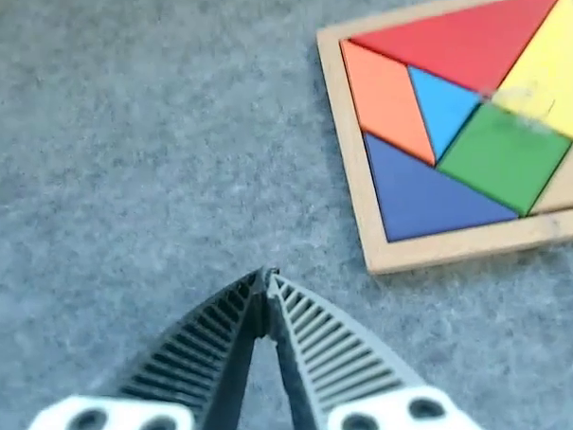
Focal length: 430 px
> Camera-wise, the spot at pixel (x=365, y=350) or the spot at pixel (x=165, y=88), which is closer?
The spot at pixel (x=365, y=350)
> Depth estimate for the spot at pixel (x=200, y=43), please. (in centimetres)
Roughly 22.7 centimeters
> The spot at pixel (x=536, y=110) vs the spot at pixel (x=16, y=111): is the first one nearer the camera?
Yes
> More than 20 centimeters between the camera and the spot at pixel (x=427, y=313)?
No
